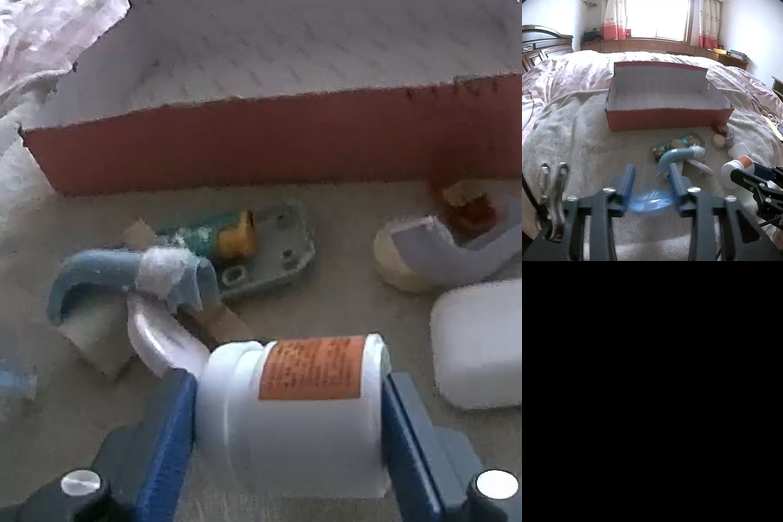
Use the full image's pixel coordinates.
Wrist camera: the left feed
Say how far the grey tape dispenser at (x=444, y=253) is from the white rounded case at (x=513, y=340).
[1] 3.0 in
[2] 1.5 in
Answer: 2
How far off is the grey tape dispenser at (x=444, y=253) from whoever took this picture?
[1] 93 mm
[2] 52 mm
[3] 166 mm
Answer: 3
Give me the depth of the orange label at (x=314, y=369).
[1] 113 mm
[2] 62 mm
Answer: 1
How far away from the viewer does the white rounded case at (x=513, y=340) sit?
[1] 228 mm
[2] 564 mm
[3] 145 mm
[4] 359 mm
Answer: 3
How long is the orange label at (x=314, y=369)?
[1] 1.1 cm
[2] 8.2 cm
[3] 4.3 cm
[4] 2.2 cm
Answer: 4
